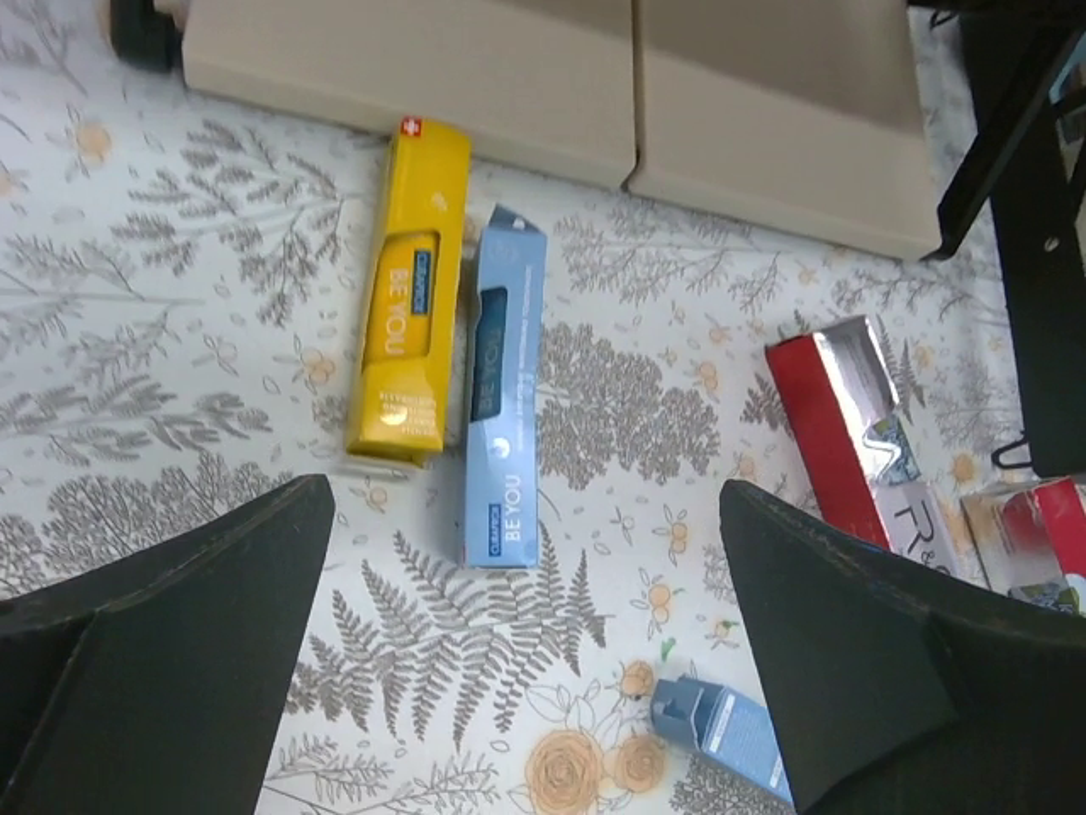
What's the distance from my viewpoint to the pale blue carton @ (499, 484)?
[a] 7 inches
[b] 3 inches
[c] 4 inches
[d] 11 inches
d
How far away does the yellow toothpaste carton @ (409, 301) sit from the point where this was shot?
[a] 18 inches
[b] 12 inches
b
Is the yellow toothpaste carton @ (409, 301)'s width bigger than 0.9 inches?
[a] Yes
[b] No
a
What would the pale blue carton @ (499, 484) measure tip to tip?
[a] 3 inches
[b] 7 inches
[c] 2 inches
b
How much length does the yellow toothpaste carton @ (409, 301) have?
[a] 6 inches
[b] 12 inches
a
